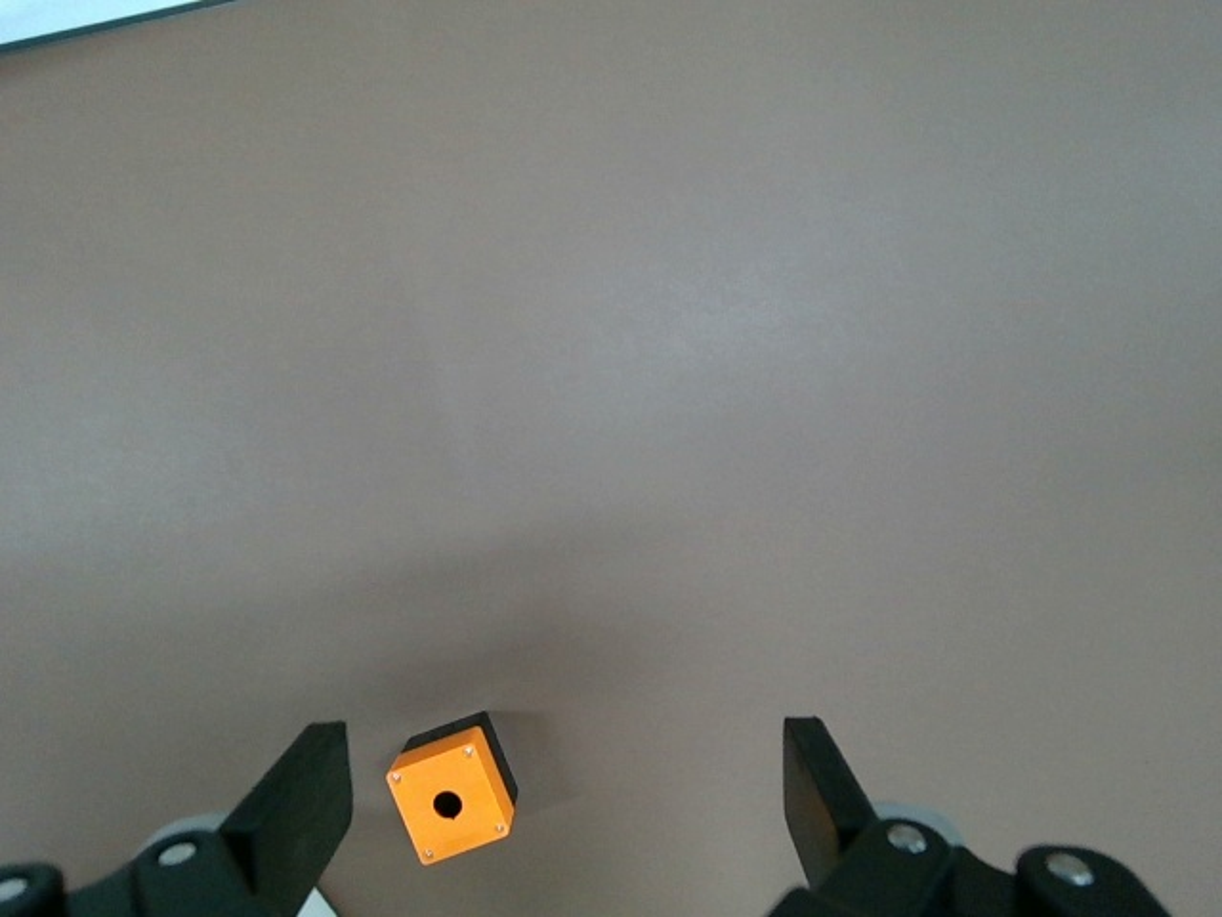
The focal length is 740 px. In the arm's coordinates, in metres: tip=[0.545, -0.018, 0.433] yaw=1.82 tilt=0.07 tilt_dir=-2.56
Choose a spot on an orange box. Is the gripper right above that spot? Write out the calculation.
Orange box: pixel (451, 791)
Where the gripper would land: (609, 506)
Offset right in the picture ≈ -0.120 m
Offset up in the picture ≈ -0.208 m
Picture right, in the arm's axes = (cos(yaw), sin(yaw)) = (cos(1.82), sin(1.82)) = (-0.247, 0.969)
Picture up, in the arm's axes = (-sin(yaw), cos(yaw)) = (-0.969, -0.247)
Move = offset right × picture right + offset up × picture up = -0.120 × (-0.247, 0.969) + (-0.208) × (-0.969, -0.247) = (0.231, -0.065) m
Target = tip + move = (0.545, -0.018) + (0.231, -0.065) = (0.776, -0.083) m
Length of the move = √(0.231² + (-0.065)²) = 0.240 m
Lined up (within 0.02 m)? 0.240 ≥ 0.02, so no
